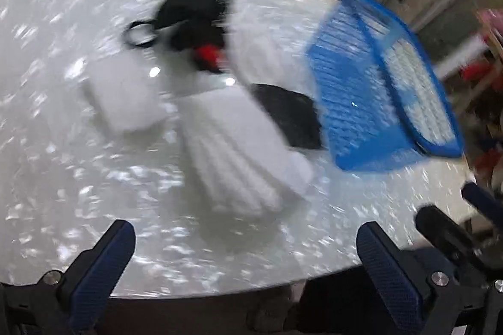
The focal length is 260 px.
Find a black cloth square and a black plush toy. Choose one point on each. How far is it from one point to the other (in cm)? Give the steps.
Black cloth square: pixel (293, 115), depth ≈ 32.6 cm
Black plush toy: pixel (192, 17), depth ≈ 27.0 cm
Difference across the image ≈ 16.3 cm
Depth difference = 32.6 - 27.0 = 5.6 cm
Distance = sqrt(difference across the image^2 + depth difference^2) = sqrt(16.3^2 + 5.6^2) = 17.2 cm
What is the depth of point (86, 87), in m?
0.245
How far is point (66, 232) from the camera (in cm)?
18.5
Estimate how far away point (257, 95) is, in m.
0.314
